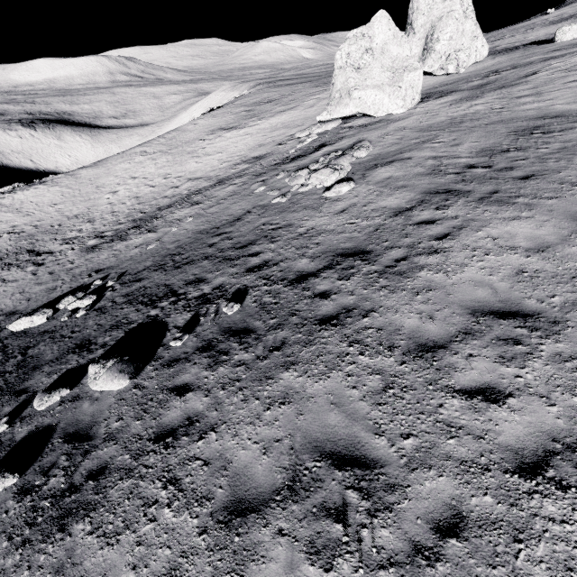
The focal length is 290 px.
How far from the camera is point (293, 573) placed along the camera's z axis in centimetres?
354

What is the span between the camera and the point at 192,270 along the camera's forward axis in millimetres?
11789

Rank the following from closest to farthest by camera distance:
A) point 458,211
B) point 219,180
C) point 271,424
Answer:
1. point 271,424
2. point 458,211
3. point 219,180

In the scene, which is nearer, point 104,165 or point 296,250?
point 296,250

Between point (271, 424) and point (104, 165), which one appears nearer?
point (271, 424)

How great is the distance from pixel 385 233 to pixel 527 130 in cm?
913

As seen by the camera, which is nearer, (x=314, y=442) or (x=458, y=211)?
(x=314, y=442)

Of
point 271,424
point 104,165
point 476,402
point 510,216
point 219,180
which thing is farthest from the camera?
point 104,165

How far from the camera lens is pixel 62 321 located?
1227cm

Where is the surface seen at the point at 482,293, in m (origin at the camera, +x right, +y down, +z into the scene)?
(4.16, 0.11, 6.18)

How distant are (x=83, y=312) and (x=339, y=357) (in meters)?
11.3

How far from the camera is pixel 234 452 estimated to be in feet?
16.3

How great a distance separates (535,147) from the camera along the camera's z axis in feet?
35.7

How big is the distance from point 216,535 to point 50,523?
10.4ft

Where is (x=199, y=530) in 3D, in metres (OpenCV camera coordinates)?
(-1.29, 3.50, 4.18)

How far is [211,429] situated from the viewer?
5422 millimetres

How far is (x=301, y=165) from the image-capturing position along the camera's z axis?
18.4 metres

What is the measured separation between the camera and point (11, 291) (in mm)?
18531

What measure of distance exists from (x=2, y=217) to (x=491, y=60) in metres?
52.0

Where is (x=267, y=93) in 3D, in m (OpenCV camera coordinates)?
(-3.56, -32.77, 48.44)

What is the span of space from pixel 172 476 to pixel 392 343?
183 inches

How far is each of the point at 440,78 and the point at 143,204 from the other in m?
29.5

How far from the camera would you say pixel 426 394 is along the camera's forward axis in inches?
190
